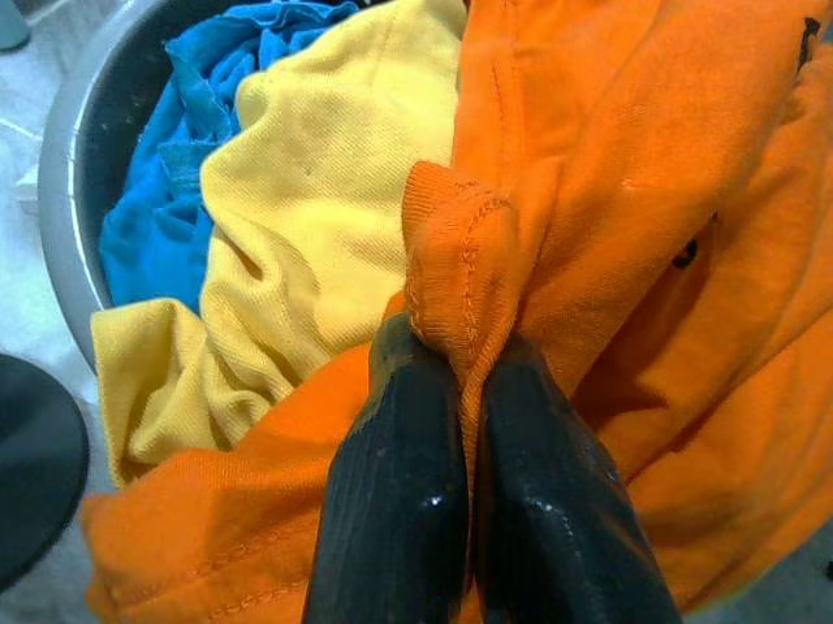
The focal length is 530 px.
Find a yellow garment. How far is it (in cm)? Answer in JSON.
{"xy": [300, 248], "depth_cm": 16.2}
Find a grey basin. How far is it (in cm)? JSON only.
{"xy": [57, 170], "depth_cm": 20.2}
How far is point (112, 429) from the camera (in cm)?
15.1
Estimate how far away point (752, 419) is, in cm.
12.4
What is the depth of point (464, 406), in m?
0.069
